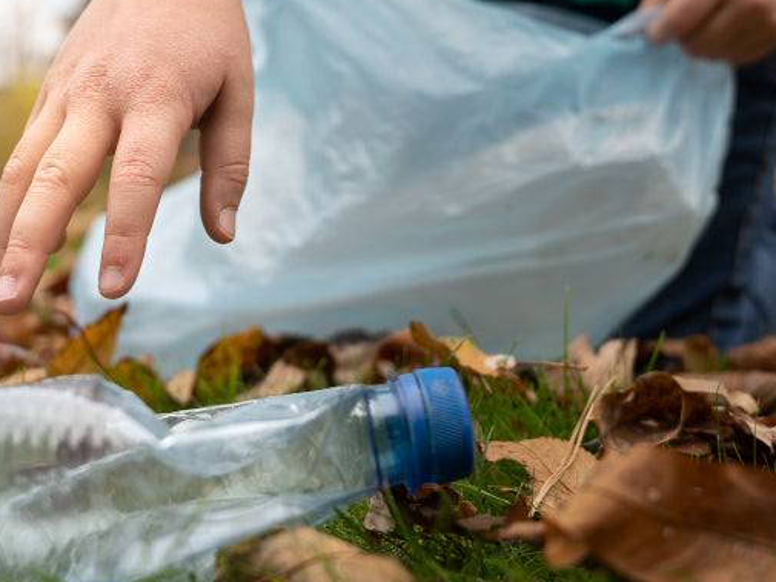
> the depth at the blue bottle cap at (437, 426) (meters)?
0.387 m
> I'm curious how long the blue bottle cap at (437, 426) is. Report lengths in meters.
0.033 m
